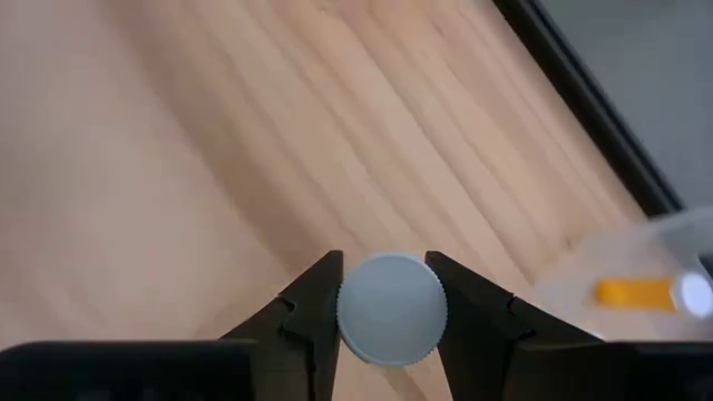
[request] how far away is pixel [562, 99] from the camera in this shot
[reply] 12.4 inches.
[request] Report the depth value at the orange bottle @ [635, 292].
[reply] 10.3 inches.
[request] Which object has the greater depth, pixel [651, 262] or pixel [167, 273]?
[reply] Pixel [651, 262].
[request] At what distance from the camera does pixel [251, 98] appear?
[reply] 9.7 inches.
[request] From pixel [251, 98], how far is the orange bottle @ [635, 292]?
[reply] 12.2 inches.
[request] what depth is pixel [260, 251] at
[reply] 9.1 inches.
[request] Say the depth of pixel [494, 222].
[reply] 10.9 inches.
